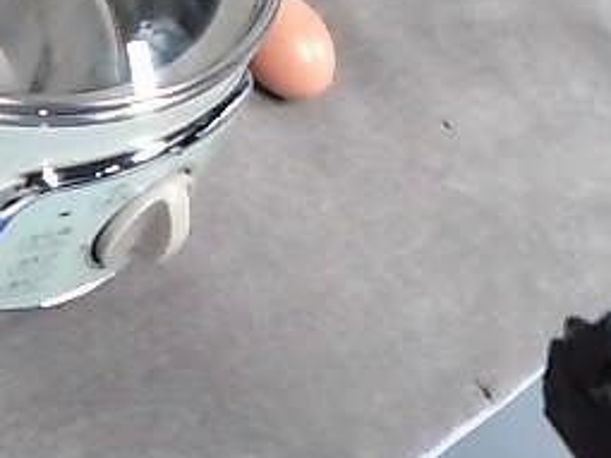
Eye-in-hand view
To wedge a folded napkin into the gap between the knob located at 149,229 and the brown egg located at 298,61, which side of the brown egg located at 298,61 should it go against, from the camera's view: left or right? Left
With x growing to the right, is centre_x minus the knob's x greater than zero? Yes
Relative to the brown egg located at 298,61, does the knob belong to the foreground or the background of the shot? The foreground
